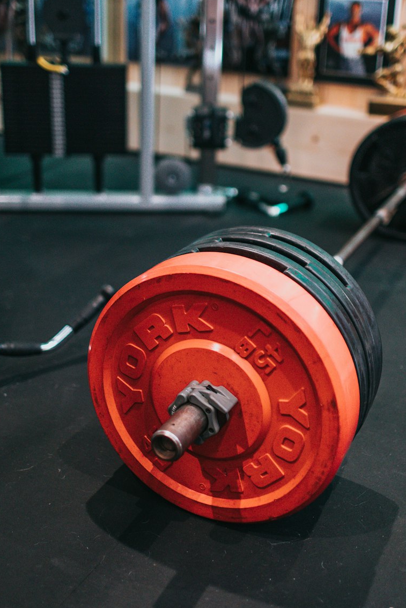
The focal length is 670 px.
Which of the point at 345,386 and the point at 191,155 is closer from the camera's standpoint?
the point at 345,386

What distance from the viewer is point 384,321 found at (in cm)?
271

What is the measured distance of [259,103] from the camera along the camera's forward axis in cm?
380

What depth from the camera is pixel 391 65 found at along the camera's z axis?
13.6 feet

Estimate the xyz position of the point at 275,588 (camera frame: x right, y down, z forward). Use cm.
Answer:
(15, 60, 146)

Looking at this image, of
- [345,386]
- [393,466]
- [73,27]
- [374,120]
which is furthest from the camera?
[374,120]

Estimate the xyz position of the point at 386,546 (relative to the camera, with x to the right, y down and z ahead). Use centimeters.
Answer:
(43, 56, 159)

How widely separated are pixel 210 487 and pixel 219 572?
7.2 inches

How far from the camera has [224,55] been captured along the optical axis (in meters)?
4.81

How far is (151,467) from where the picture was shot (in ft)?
5.42

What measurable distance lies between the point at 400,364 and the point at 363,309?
33.8 inches

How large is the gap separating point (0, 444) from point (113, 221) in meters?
2.08

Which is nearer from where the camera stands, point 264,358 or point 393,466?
point 264,358

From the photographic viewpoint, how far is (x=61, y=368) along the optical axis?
231cm

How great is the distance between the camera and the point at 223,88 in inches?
195

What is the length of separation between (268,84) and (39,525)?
2.90 meters

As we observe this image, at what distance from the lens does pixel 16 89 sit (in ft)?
11.8

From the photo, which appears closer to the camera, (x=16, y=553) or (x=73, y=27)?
(x=16, y=553)

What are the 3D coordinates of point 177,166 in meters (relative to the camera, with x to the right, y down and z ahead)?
(-0.15, -0.80, 3.87)

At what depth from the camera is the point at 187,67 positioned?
494 cm

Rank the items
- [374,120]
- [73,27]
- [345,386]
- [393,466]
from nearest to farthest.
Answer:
[345,386], [393,466], [73,27], [374,120]

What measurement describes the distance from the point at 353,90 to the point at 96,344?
360cm

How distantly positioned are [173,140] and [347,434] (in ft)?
13.0
